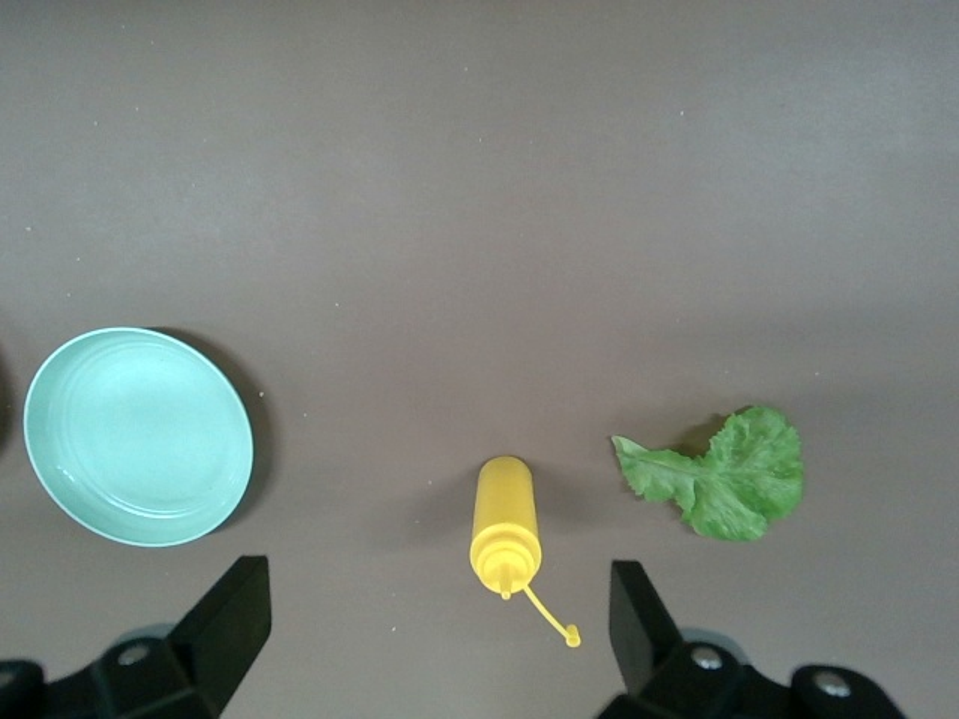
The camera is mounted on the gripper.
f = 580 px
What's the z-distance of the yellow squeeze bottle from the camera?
approx. 36.6 cm
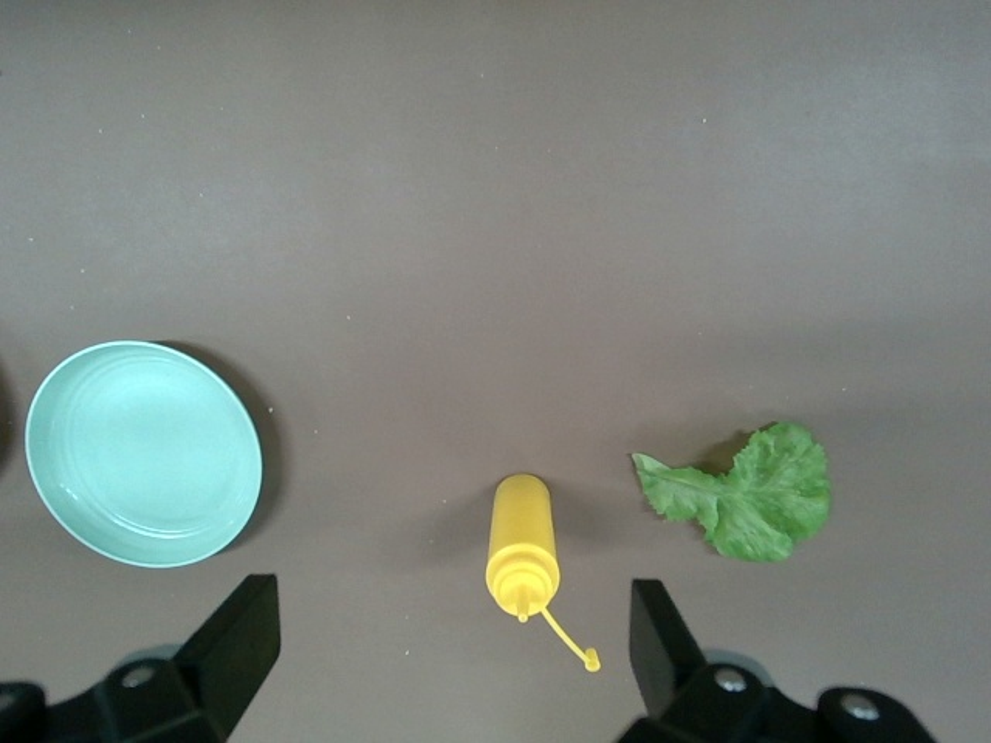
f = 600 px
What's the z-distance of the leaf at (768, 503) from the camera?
approx. 49.9 cm
